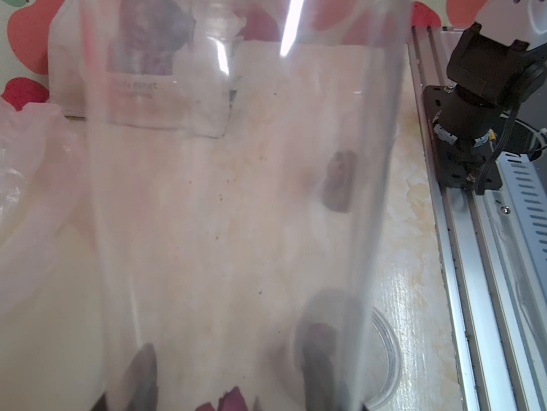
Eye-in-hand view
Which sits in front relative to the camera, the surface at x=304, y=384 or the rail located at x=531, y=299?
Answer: The surface at x=304, y=384
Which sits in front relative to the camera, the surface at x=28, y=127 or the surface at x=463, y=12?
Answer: The surface at x=28, y=127
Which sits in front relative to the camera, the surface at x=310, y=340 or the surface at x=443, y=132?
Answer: The surface at x=310, y=340
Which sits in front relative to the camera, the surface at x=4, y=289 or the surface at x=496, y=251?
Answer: The surface at x=4, y=289
